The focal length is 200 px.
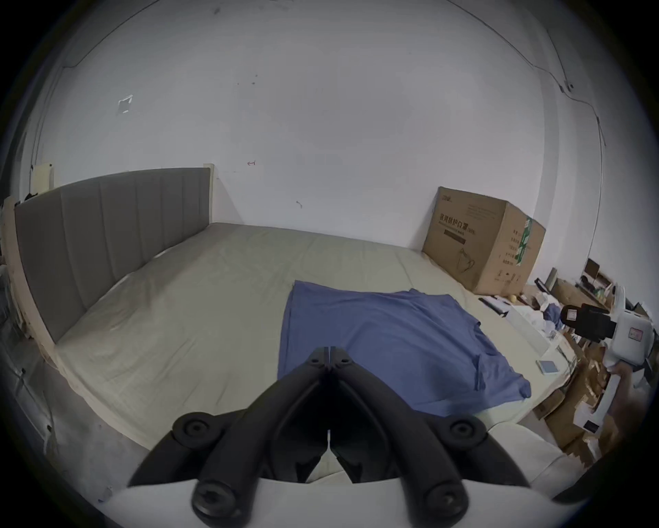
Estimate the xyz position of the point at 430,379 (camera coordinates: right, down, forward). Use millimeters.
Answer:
(222, 254, 348)

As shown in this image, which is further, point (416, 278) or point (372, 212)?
point (372, 212)

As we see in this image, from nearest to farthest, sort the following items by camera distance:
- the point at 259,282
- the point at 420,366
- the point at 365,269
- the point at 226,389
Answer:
1. the point at 226,389
2. the point at 420,366
3. the point at 259,282
4. the point at 365,269

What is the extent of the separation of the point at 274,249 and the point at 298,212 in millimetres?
415

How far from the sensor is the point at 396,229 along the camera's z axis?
4.211 feet

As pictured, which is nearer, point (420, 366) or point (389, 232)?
point (420, 366)

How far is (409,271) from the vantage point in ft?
2.977

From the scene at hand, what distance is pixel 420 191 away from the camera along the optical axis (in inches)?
46.51

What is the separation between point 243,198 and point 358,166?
0.741 m

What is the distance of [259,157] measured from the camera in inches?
40.05

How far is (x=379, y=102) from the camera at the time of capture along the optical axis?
912mm

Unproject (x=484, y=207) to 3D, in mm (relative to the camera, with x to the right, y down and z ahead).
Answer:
(800, -296, 774)

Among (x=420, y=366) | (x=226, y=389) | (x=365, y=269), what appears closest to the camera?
(x=226, y=389)

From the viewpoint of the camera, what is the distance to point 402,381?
0.340 meters

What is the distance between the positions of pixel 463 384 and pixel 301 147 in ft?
4.219

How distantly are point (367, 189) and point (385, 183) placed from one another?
129mm

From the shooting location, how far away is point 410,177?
113.8 centimetres

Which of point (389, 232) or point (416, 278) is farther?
point (389, 232)

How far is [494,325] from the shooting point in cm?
57.3

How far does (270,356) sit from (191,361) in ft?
0.537

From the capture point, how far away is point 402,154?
1.068 meters

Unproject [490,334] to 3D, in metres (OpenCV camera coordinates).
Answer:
(0.584, 0.252, 0.521)

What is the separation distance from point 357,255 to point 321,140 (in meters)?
0.716
